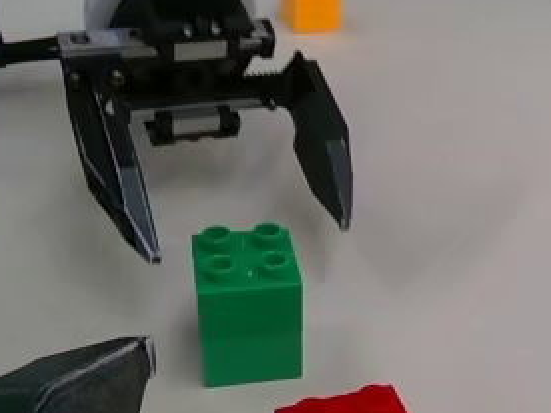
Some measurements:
Q1. the depth at the green cube near (250, 286) (millimeters)?
A1. 228 millimetres

Q2. Any idea how wide the green cube near (250, 286) is (millimeters)?
A2. 30 millimetres

Q3. wondering how long the green cube near (250, 286) is
Measure in millimeters.
A3. 47 millimetres

